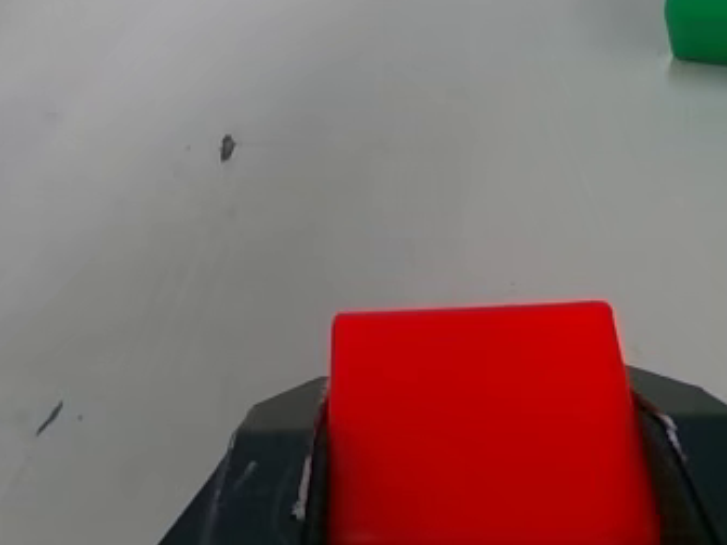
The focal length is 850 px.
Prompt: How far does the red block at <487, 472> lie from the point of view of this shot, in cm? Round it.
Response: About 7 cm

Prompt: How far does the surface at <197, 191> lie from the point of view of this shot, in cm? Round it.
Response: About 17 cm

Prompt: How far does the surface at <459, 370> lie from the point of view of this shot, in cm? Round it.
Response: About 8 cm

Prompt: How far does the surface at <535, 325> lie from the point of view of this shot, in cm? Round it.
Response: About 9 cm

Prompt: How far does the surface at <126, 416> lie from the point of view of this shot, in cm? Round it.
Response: About 13 cm

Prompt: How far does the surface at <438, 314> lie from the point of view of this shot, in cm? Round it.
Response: About 9 cm

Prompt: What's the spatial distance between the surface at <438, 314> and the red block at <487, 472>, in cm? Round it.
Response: About 2 cm

